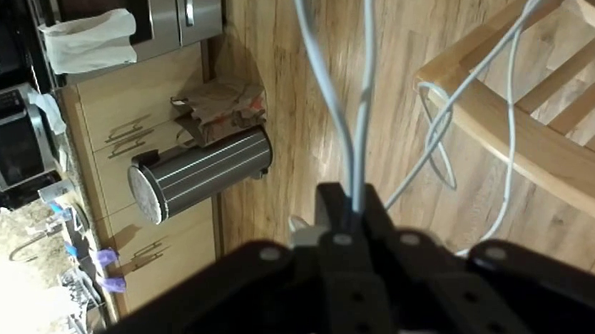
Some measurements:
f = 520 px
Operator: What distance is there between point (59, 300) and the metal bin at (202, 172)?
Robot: Best guess: 1.60 metres.
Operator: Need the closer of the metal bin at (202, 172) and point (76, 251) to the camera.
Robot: It looks like the metal bin at (202, 172) is nearer.
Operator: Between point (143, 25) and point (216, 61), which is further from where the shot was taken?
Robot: Point (216, 61) is the more distant one.
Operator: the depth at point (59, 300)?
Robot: Maybe 3.23 metres.
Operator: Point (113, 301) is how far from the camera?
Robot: Close to 2.93 metres.
